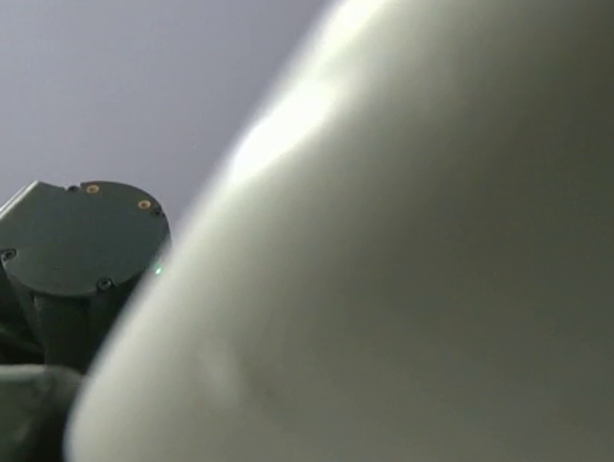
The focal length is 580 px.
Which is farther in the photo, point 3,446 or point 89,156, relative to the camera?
point 89,156

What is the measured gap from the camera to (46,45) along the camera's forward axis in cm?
74.5

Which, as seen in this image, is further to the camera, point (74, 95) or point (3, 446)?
point (74, 95)

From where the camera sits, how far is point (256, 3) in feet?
2.544

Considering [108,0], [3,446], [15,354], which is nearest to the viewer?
[3,446]

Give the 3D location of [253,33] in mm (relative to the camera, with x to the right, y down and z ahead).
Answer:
(-71, -268, 785)

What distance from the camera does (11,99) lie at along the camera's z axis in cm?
75.6

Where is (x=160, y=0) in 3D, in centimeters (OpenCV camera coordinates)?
(-18.7, -29.6, 75.4)

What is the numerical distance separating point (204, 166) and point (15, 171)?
231 millimetres

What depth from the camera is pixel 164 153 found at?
806 millimetres

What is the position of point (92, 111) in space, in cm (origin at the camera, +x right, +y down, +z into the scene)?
(-27.4, -15.5, 77.6)

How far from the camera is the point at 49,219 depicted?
0.226 metres

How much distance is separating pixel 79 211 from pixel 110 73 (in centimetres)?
59.7

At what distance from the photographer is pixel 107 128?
785 mm

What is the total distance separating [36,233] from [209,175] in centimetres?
60.7

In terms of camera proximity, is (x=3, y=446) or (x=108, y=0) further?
(x=108, y=0)

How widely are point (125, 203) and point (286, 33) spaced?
2.031 feet

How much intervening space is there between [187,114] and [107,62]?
0.116m

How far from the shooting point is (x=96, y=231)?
225 millimetres

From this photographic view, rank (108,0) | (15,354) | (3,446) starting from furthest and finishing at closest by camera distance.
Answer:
1. (108,0)
2. (15,354)
3. (3,446)

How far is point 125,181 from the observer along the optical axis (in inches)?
31.59

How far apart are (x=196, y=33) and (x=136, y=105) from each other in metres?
0.123

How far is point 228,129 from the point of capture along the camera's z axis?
813 mm
